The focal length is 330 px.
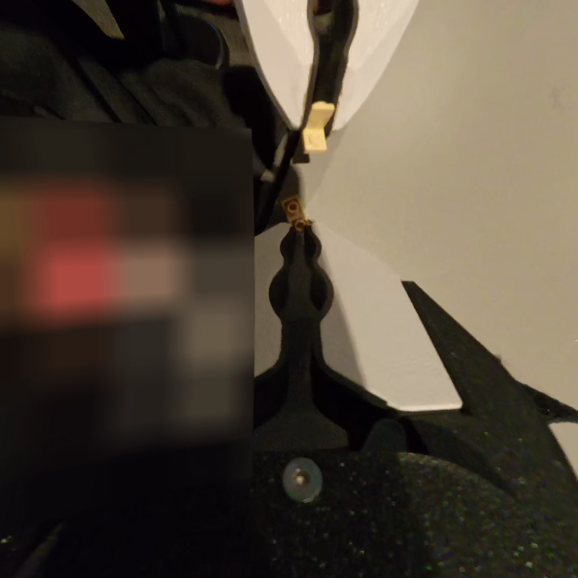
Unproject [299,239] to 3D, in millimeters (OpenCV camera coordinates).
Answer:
(5, -23, 147)

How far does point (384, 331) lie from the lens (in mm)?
81

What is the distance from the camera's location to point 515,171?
15.3cm

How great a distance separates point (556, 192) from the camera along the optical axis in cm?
15.3

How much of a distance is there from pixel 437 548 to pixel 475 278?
13.3 centimetres

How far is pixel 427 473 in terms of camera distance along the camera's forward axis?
54 millimetres

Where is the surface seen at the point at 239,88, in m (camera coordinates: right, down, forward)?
(-0.045, -0.190, 0.293)

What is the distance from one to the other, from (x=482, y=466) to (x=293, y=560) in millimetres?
34

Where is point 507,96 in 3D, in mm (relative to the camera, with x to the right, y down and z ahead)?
(110, -97, 152)

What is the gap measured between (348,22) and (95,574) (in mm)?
137

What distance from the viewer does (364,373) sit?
7.2 centimetres

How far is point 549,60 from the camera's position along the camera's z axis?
152 mm

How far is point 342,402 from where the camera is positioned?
7.3 cm

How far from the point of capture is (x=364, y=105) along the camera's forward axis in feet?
0.498

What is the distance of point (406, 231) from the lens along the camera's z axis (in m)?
0.153

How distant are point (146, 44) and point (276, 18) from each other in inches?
12.07

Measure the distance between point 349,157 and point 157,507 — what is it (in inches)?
5.74
